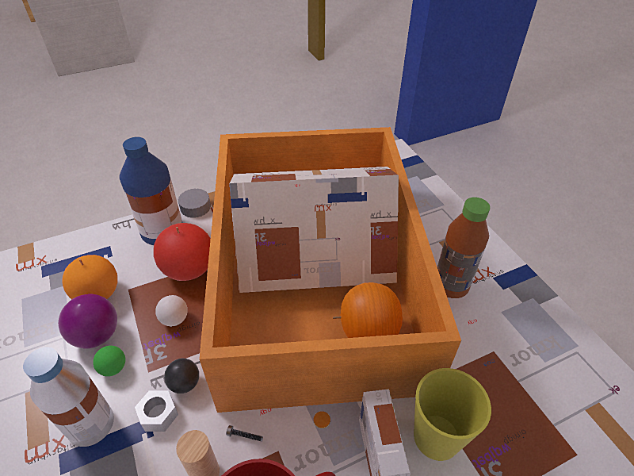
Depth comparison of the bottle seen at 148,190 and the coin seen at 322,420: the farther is the bottle.
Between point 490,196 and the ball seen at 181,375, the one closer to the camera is the ball seen at 181,375.
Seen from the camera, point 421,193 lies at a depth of 32.4 inches.
